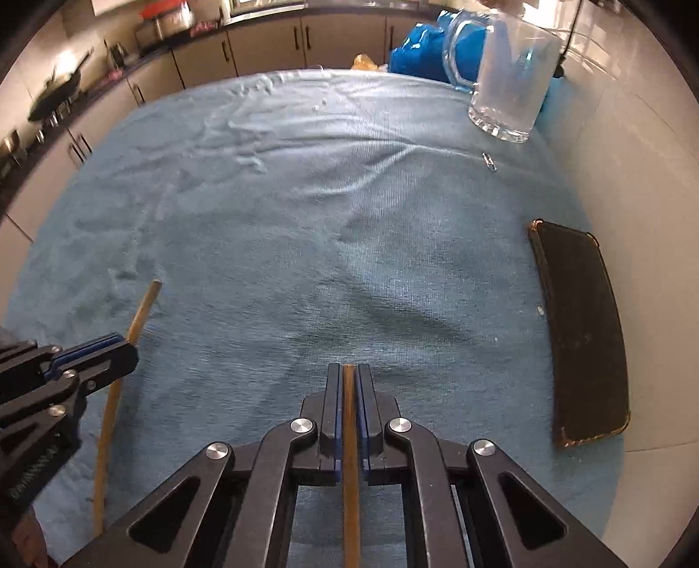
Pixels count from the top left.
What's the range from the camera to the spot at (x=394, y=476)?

63 millimeters.

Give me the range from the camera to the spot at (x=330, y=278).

154 millimeters.

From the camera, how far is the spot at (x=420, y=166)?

202 millimeters.

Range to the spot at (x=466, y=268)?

158 millimeters.

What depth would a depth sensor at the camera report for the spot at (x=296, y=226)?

172 millimeters.

